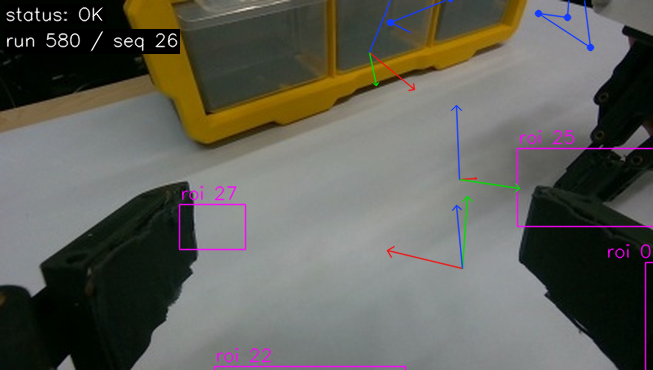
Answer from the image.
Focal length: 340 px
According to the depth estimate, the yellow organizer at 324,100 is 30.3 cm from the camera.
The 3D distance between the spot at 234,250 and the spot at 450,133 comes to 19.9 cm.
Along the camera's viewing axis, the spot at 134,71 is 156.6 cm out.
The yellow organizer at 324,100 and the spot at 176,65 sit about 12.8 cm from each other.
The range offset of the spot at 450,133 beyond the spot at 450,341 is 12.2 cm.
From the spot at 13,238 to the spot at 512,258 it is 31.1 cm.
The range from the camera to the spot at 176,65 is 21.9 cm.
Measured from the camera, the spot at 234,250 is 20.3 cm away.
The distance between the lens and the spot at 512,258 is 19.5 cm.
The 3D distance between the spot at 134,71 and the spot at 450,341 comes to 181.0 cm.
